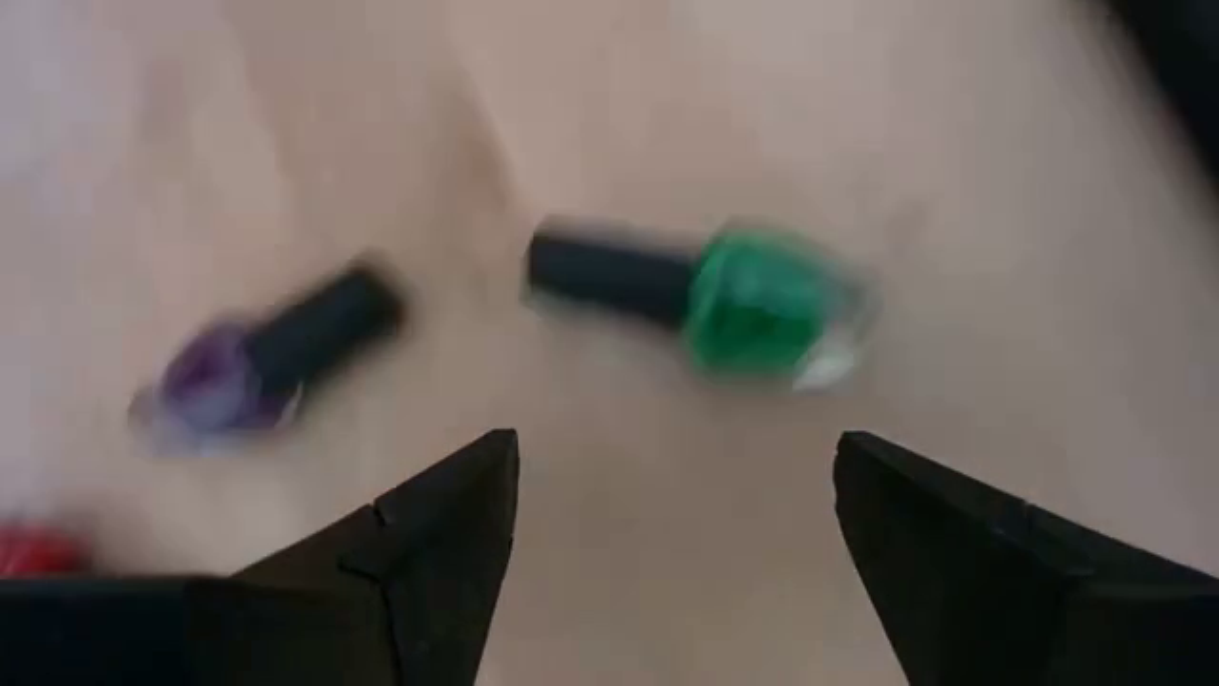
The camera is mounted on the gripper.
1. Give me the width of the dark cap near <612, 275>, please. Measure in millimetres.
12 millimetres
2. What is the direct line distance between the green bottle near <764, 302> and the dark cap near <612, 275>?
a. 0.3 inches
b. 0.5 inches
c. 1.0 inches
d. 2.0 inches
c. 1.0 inches
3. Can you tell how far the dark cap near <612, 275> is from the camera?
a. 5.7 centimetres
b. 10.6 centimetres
b. 10.6 centimetres
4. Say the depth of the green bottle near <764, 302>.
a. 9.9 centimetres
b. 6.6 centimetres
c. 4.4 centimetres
a. 9.9 centimetres
